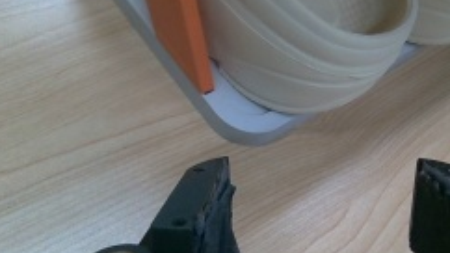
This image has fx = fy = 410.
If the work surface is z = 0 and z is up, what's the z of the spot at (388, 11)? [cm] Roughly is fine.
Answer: 5
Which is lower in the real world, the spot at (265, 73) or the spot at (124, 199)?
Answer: spot at (124, 199)
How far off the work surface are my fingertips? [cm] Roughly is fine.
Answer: 7
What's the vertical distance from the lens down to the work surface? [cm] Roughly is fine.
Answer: 17
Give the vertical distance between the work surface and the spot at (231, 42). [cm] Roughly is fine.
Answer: 3
